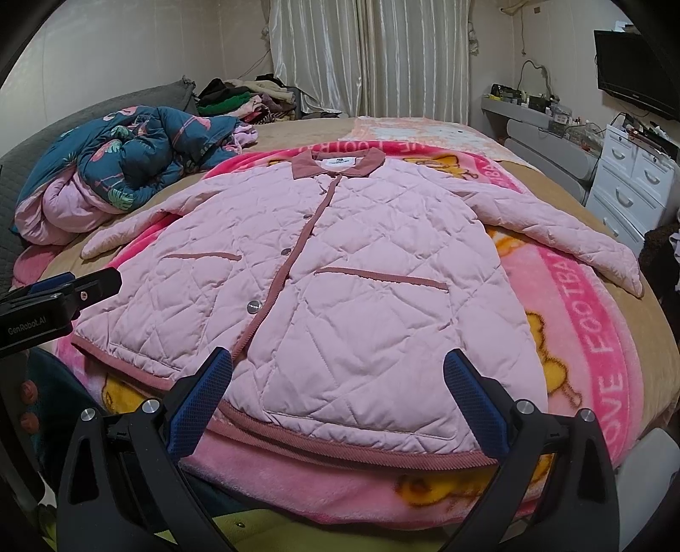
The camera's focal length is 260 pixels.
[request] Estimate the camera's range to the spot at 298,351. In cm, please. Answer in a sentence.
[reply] From the viewpoint of this photo, the spot at 298,351 is 20 centimeters away.
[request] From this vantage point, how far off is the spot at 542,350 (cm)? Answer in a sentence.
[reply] The spot at 542,350 is at a depth of 20 centimeters.
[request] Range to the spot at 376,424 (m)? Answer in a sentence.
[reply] The estimated depth of the spot at 376,424 from the camera is 0.16 meters.
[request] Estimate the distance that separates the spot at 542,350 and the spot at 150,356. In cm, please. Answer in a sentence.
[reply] A straight line from the spot at 542,350 to the spot at 150,356 would be 41 centimeters long.
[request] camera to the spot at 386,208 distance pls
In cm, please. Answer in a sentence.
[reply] From the lens, the spot at 386,208 is about 41 centimeters away.
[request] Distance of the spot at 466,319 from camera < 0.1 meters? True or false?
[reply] false
